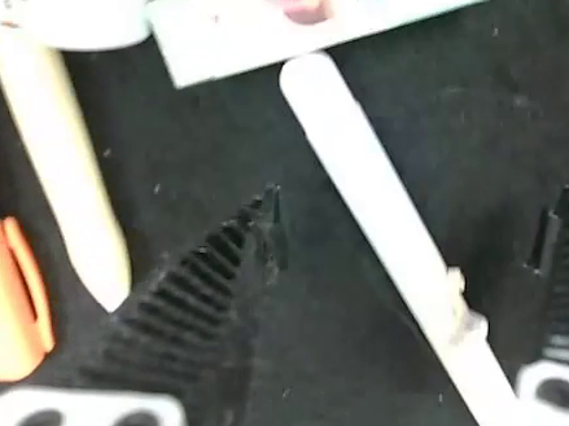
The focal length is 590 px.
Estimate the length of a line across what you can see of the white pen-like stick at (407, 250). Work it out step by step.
Real size ≈ 1.3 cm
Edge pixels: (384, 265), (431, 237)
Apparent size = √((431 - 384)² + (265 - 237)²) = 55 px
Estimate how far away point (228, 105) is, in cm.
12.7
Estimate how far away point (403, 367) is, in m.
0.158
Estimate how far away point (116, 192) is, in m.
0.133
